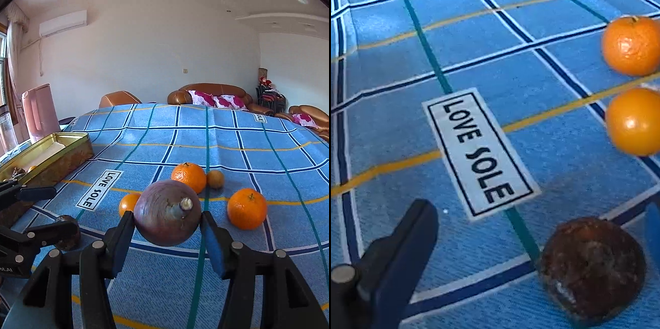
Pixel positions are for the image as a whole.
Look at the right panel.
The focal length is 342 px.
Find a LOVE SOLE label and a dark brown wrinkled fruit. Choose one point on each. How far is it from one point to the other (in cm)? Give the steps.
LOVE SOLE label: at (479, 153), depth ≈ 18.1 cm
Dark brown wrinkled fruit: at (591, 268), depth ≈ 10.6 cm
Gap in the image plane ≈ 5.8 cm
Depth gap = 18.1 − 10.6 = 7.5 cm
Straight-line distance = √(gap in the image plane² + depth gap²) = √(5.8² + 7.5²) = 9.5 cm
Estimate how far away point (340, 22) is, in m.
0.302
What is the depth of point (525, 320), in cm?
11.5
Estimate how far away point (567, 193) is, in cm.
16.2
